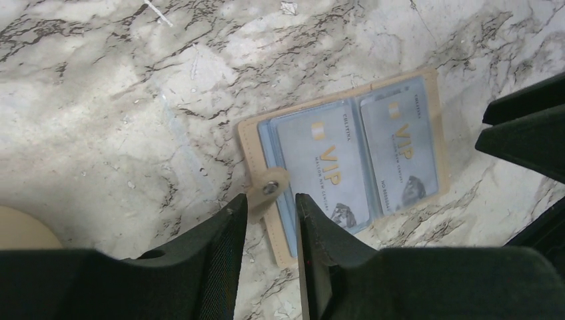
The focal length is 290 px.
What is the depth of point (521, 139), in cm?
14.4
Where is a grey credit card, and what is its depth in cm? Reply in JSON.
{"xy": [395, 113], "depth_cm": 21.7}
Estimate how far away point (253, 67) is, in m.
0.178
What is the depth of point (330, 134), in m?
0.201
